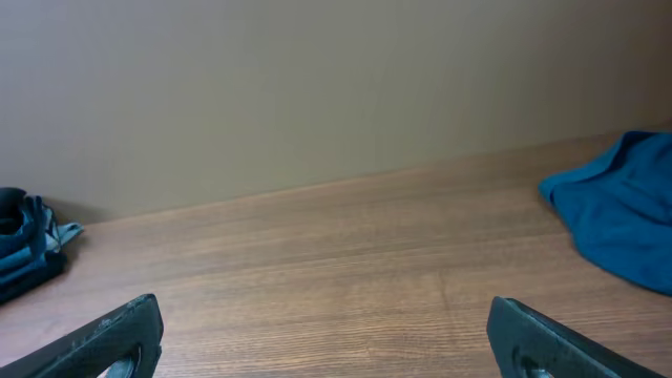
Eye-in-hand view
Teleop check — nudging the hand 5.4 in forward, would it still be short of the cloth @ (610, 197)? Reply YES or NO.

YES

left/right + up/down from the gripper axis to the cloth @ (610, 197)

Right by 31.9 cm / down by 10.1 cm

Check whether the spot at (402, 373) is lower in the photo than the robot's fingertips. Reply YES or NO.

YES

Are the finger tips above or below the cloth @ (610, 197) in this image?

Below

